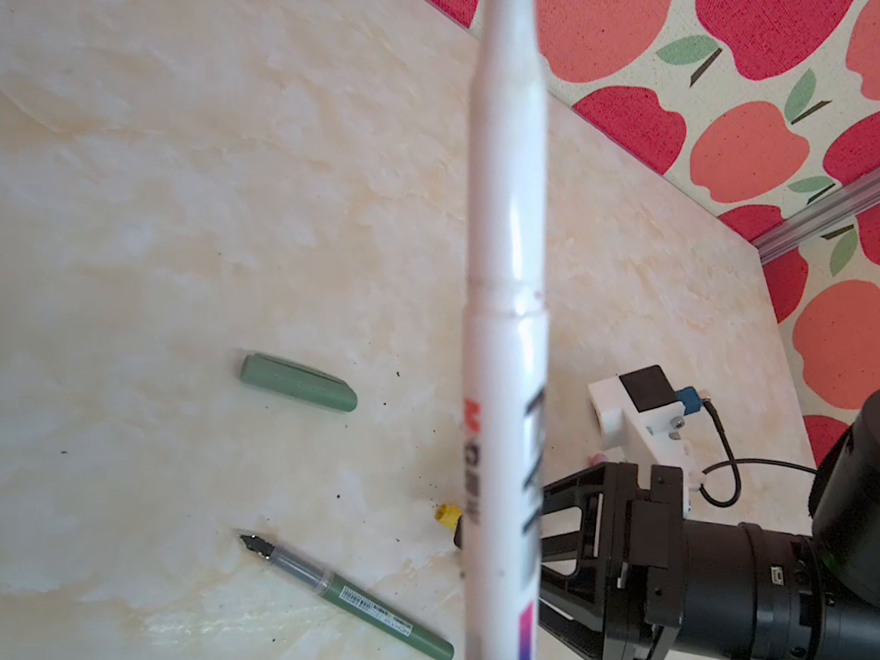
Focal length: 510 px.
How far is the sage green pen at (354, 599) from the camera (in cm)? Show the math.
Real size ≈ 12.1 cm
Edges: (243, 533), (451, 658)
Size in pixels = √((451 − 243)² + (658 − 533)²) = 243 px
Depth = focal length × real size / size in pixels = 510 × 12.1 / 243 = 25.4 cm
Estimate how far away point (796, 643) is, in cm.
20.9
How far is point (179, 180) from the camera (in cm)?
26.5
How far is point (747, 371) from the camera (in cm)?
66.4
